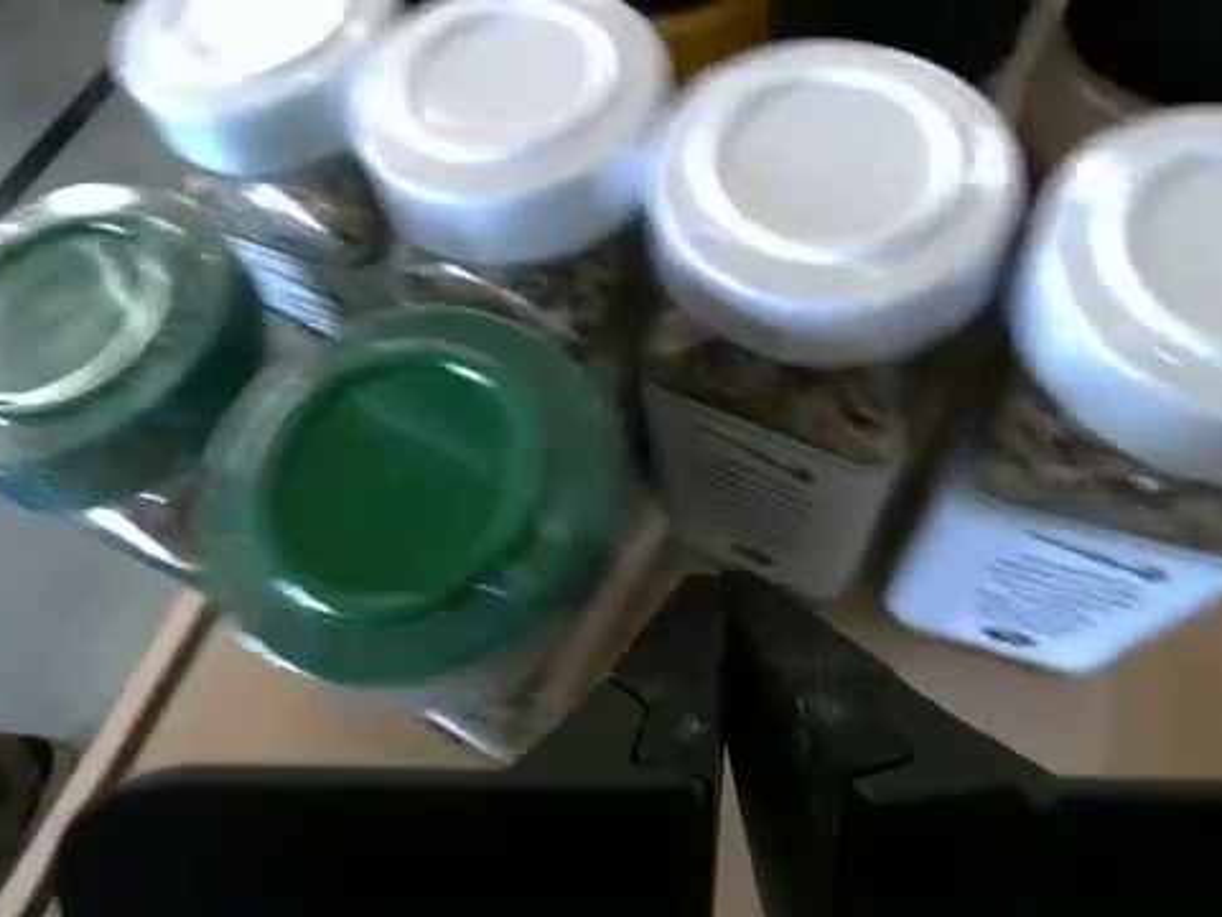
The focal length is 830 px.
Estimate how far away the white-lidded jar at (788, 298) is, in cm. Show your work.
Physical size: about 3.8 cm
Edges: (652, 245), (934, 355)
Size in the image = sqrt((934 - 652)^2 + (355 - 245)^2) = 303 px
Depth = focal length * physical size / size in the image = 830 * 3.8 / 303 = 10.4 cm
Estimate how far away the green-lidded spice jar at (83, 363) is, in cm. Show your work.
Physical size: about 4.5 cm
Edges: (24, 502), (159, 191)
Size in the image = sqrt((159 - 24)^2 + (502 - 191)^2) = 339 px
Depth = focal length * physical size / size in the image = 830 * 4.5 / 339 = 11.0 cm
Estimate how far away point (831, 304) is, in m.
0.094
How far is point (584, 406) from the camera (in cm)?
9.5
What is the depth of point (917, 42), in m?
0.125
